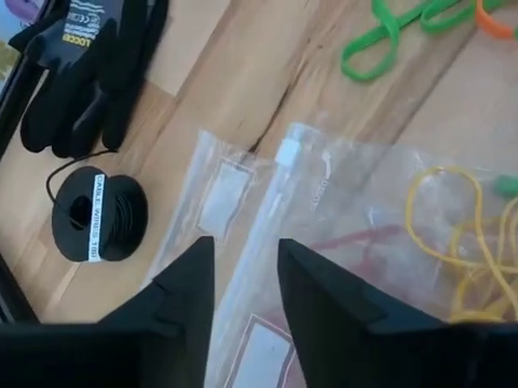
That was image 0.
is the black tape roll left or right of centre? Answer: Left.
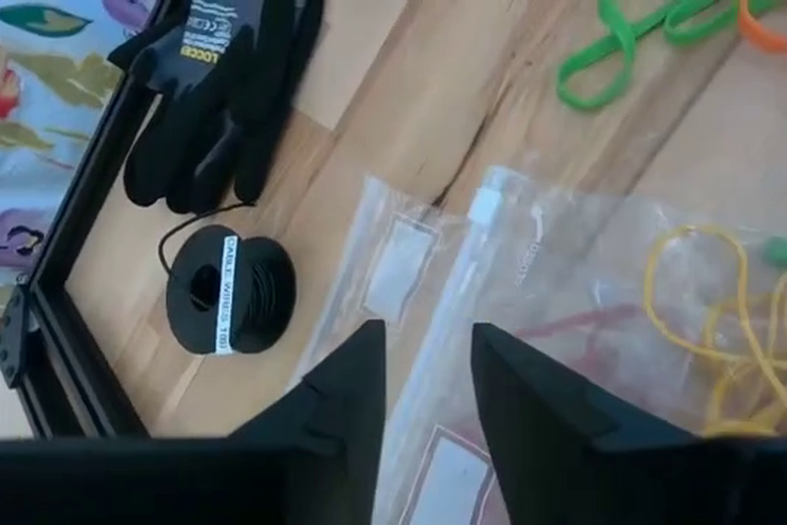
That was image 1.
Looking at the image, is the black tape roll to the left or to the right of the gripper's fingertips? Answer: Left.
